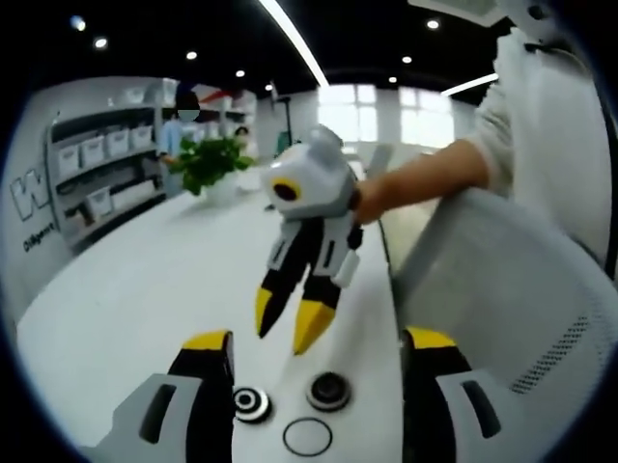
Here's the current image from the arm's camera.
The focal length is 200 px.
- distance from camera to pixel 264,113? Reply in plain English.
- It's about 418.7 cm away.
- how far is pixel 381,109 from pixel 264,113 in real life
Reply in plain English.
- Estimated: 276.4 cm.
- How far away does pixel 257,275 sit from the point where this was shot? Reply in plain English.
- The depth is 35.2 cm.
